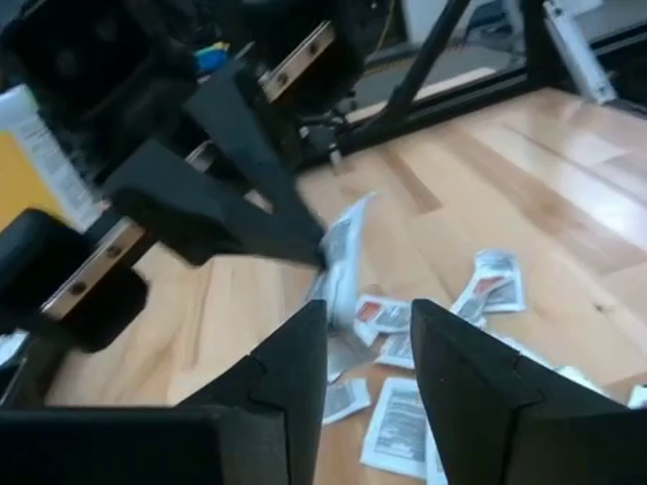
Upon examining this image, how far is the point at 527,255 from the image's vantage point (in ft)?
1.07

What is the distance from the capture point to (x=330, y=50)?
0.21m

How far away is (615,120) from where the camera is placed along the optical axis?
1.499ft

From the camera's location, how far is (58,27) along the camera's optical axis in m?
0.16

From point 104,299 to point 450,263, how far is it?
25.2cm

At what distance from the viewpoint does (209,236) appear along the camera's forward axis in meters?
0.16

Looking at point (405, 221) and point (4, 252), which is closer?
point (4, 252)

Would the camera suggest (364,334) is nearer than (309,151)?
Yes

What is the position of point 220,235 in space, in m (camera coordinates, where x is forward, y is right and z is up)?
(0.156, -0.037, 0.003)

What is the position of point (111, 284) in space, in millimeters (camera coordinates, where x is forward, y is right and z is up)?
(195, -94, -19)

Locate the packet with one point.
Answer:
[343,249]

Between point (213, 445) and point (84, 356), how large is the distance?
16.84 inches

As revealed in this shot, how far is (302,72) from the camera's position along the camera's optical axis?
0.695 ft

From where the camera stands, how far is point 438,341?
0.09 meters

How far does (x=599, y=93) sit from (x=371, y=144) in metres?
0.28

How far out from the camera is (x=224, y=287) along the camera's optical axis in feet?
1.39

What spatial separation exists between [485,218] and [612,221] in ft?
0.31
